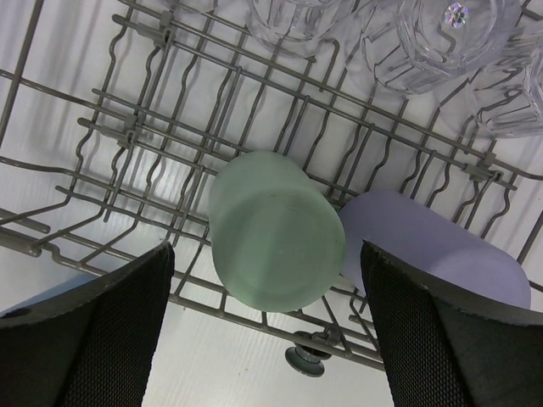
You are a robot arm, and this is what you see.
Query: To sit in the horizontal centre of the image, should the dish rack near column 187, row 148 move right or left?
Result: right
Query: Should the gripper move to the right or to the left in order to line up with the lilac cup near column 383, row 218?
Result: right
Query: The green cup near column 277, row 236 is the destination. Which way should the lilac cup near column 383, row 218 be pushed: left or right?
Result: left
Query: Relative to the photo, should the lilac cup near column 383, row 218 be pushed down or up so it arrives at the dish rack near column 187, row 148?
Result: up
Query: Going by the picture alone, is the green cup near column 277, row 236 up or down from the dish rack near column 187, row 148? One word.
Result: down
